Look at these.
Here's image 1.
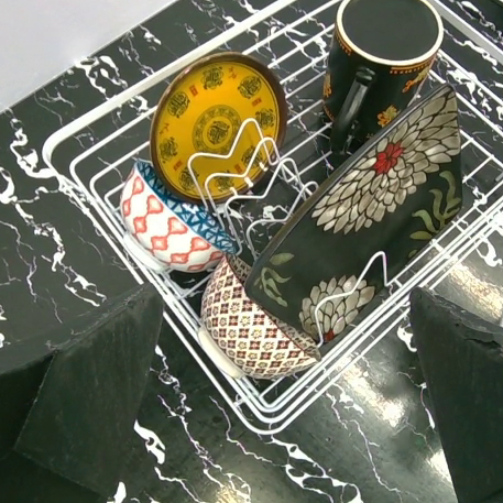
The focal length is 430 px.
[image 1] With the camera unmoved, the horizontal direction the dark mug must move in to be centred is left.
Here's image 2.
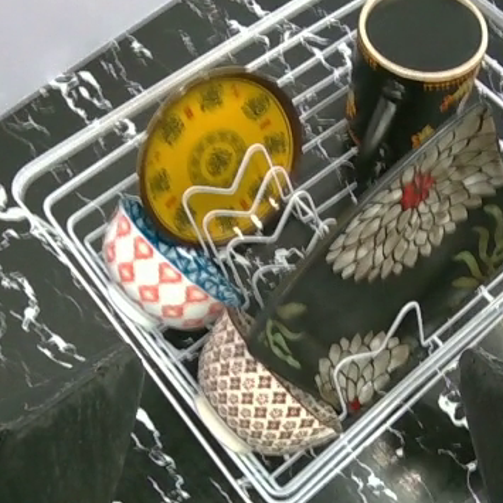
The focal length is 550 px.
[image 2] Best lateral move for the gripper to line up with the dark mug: right.
